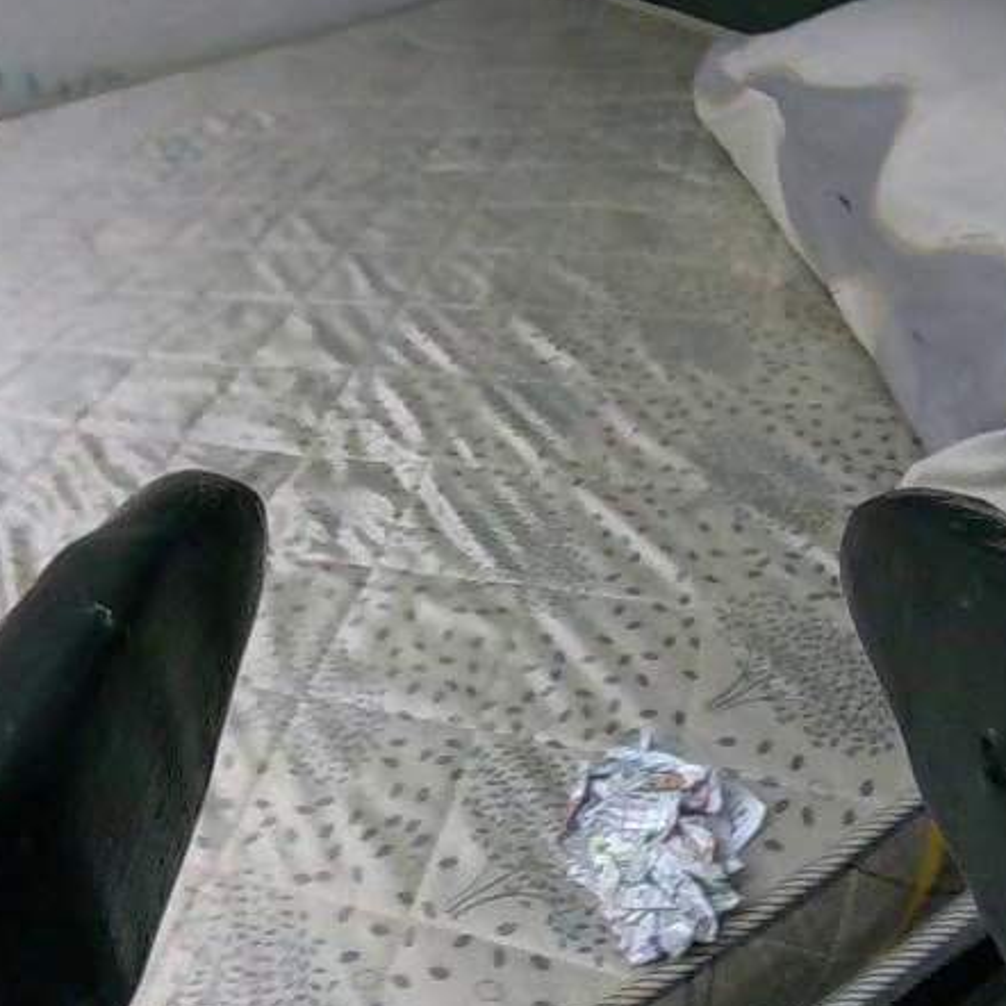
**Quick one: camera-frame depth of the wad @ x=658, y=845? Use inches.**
The camera is separated from the wad @ x=658, y=845 by 15.3 inches.

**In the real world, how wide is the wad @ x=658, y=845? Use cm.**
The true width of the wad @ x=658, y=845 is 7.2 centimetres.

